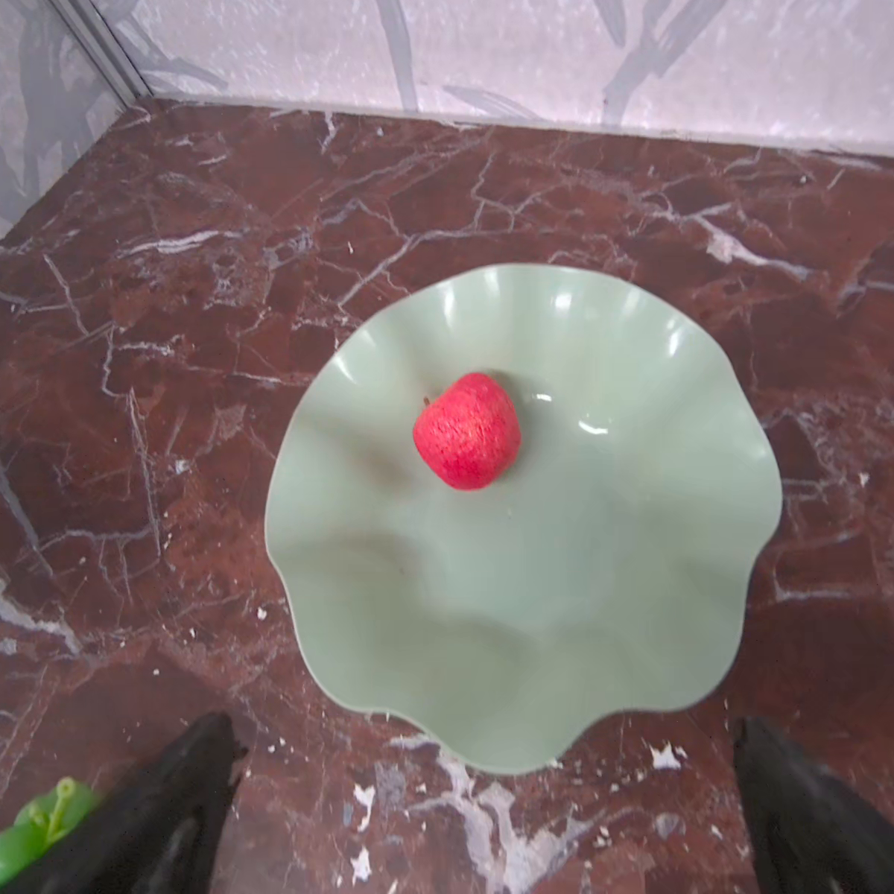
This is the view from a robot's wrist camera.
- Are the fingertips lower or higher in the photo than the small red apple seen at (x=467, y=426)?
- The fingertips are lower in the photo.
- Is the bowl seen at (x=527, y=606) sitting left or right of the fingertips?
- Looks like right.
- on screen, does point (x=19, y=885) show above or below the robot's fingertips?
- Point (x=19, y=885) appears below the robot's fingertips in the camera image.
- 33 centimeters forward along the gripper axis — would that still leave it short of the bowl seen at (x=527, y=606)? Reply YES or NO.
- NO
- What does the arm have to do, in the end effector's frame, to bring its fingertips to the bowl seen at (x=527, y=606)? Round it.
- It's 3 centimeters right, 9 centimeters down and 13 centimeters forward in the gripper's frame.
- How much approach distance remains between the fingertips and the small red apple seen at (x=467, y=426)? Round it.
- That'd be 17 centimeters.
